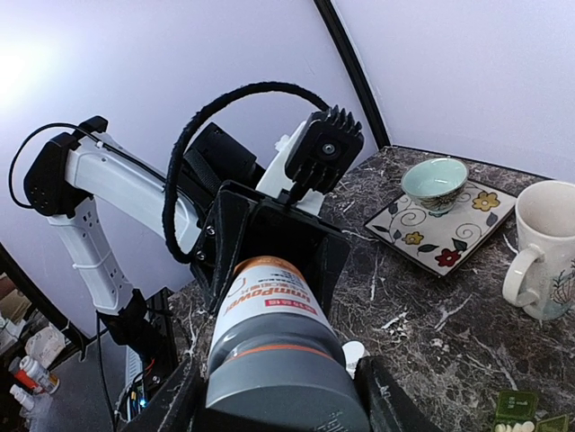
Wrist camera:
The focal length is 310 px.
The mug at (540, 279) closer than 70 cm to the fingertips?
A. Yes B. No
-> A
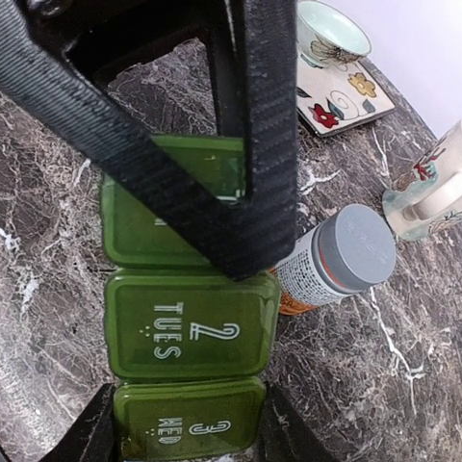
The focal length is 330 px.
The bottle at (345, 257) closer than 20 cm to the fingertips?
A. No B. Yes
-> B
